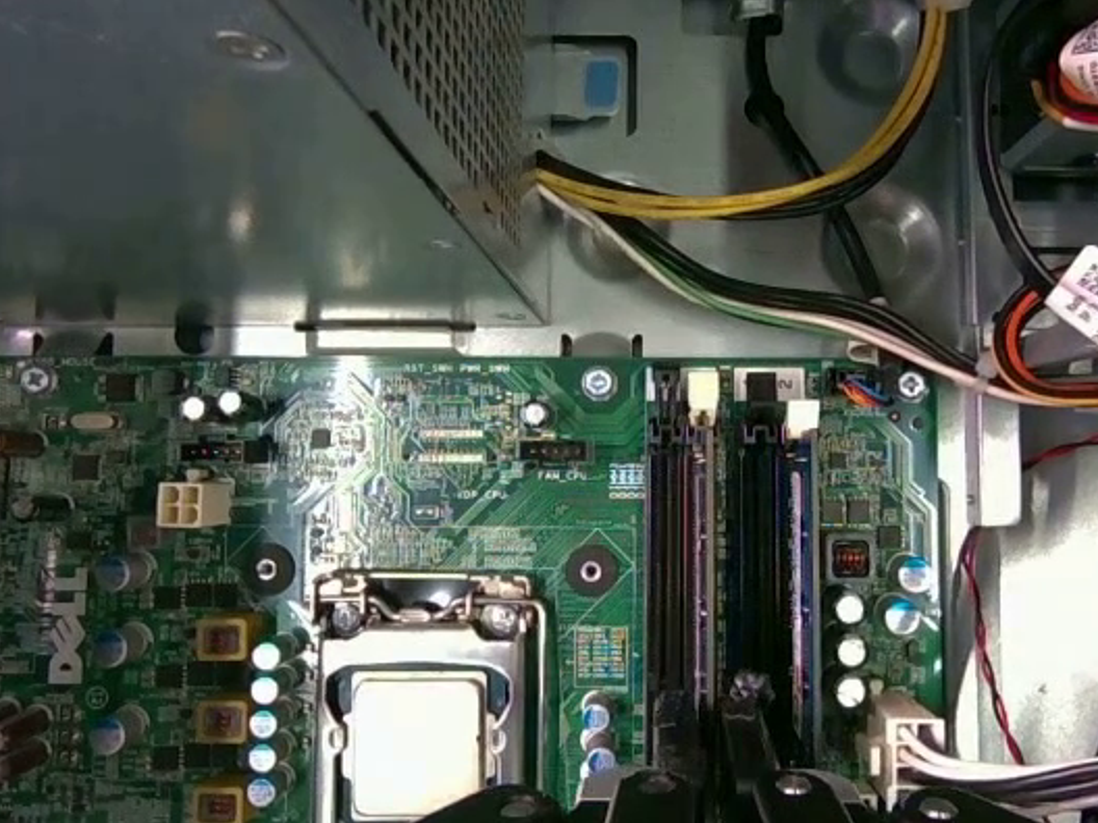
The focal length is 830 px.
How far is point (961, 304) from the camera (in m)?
0.20
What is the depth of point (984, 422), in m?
0.20
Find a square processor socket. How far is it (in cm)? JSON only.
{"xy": [416, 726], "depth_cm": 18.3}
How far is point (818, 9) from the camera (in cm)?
21.2
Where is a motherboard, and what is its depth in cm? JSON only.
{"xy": [319, 597], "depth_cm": 18.7}
